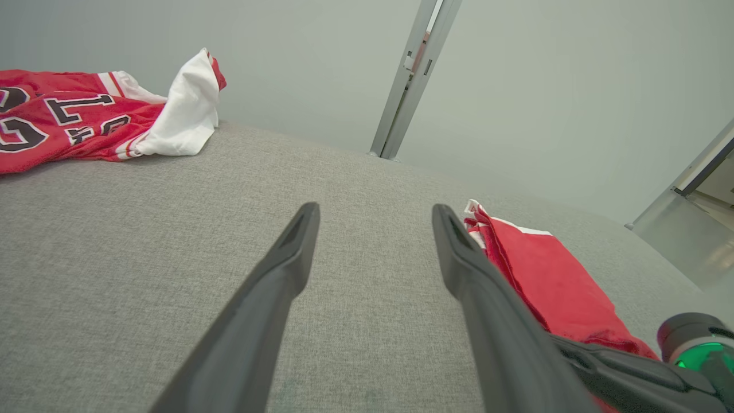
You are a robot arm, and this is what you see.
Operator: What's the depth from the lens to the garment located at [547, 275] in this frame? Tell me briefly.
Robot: 25.4 cm or so.
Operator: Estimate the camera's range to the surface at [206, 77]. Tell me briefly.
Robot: The camera is 31.2 cm from the surface at [206, 77].
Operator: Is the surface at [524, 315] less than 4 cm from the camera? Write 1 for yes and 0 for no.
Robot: 0
